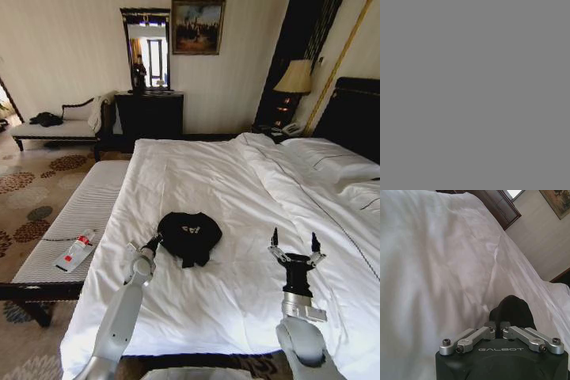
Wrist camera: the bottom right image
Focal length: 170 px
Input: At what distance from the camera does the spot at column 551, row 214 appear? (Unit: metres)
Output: 2.984 metres
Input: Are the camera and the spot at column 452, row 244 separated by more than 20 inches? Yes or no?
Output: No
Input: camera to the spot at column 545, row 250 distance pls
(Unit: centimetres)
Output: 328.6 centimetres
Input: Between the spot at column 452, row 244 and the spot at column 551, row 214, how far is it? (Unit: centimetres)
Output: 325.7 centimetres
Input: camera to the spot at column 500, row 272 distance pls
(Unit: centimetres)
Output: 46.9 centimetres
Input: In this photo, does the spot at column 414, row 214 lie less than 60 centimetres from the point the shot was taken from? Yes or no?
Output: Yes
